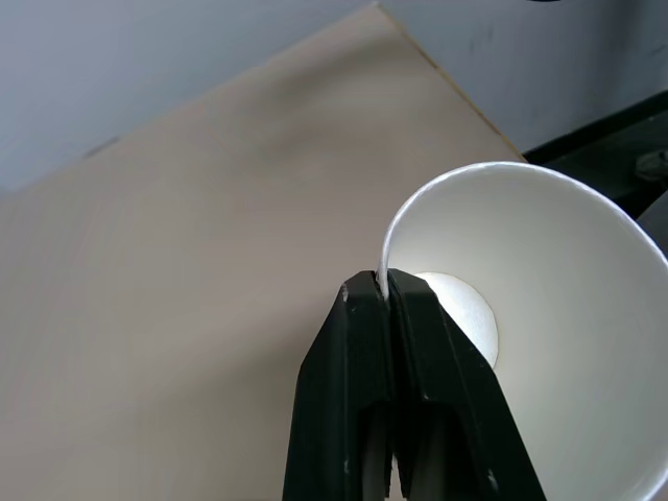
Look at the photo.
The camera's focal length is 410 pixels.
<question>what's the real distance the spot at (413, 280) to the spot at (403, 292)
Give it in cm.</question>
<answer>0.9 cm</answer>
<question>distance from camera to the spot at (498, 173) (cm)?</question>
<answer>9.5 cm</answer>
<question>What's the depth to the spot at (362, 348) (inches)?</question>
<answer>2.5 in</answer>
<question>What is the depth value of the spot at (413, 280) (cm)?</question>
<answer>8.4 cm</answer>
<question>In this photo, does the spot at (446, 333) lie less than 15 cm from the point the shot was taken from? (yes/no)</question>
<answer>yes</answer>
